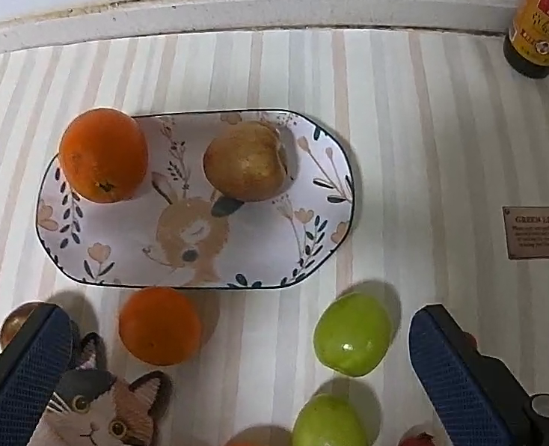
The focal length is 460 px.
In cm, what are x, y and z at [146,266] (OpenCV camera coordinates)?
(-10.4, 3.6, 37.0)

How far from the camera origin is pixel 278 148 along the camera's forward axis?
350 millimetres

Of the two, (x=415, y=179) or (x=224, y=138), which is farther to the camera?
(x=415, y=179)

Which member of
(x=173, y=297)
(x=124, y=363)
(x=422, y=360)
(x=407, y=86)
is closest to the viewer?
(x=422, y=360)

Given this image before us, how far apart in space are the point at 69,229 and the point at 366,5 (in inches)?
14.26

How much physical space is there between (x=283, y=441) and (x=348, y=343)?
9.8cm

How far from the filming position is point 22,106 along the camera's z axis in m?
0.453

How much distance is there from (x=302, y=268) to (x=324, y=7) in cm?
26.6

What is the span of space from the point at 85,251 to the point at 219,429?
0.615ft

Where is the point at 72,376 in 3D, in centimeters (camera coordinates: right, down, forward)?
(-16.8, 13.4, 35.3)

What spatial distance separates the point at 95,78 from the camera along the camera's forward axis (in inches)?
17.94

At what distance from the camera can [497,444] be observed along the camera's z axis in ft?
0.232

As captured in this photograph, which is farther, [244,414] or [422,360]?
[244,414]

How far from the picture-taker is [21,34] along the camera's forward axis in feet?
1.491

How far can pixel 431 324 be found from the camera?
0.338 ft

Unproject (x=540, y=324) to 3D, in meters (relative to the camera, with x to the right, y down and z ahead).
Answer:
(0.227, 0.090, 0.342)

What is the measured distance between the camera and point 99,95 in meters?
0.448

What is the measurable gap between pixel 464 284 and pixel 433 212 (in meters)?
0.068

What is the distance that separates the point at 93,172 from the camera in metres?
0.337

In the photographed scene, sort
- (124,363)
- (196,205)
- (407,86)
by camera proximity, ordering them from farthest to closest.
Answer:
(407,86)
(196,205)
(124,363)

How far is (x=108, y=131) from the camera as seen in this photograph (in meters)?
0.341

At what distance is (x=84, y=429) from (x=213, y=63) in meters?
0.368

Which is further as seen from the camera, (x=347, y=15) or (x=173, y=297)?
(x=347, y=15)
